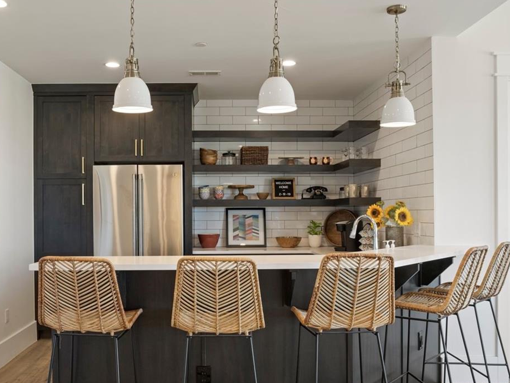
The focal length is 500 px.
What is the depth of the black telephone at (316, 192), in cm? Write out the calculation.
Opposite edges: (302, 192), (328, 192)
Physical size across the line of sight ~ 28.1 cm
Size in pixels = 328 - 302 = 26 px
Distance = focal length * physical size / size in pixels = 500 * 28.1 / 26 = 540.4 cm
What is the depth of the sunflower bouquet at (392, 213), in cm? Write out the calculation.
Opposite edges: (365, 214), (411, 213)
Physical size across the line of sight ~ 33.1 cm
Size in pixels = sqrt((411 - 365)**2 + (214 - 213)**2) = 46 px
Distance = focal length * physical size / size in pixels = 500 * 33.1 / 46 = 359.8 cm
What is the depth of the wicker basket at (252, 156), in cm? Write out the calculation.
Opposite edges: (239, 155), (268, 155)
Physical size across the line of sight ~ 31.9 cm
Size in pixels = 268 - 239 = 29 px
Distance = focal length * physical size / size in pixels = 500 * 31.9 / 29 = 550.0 cm
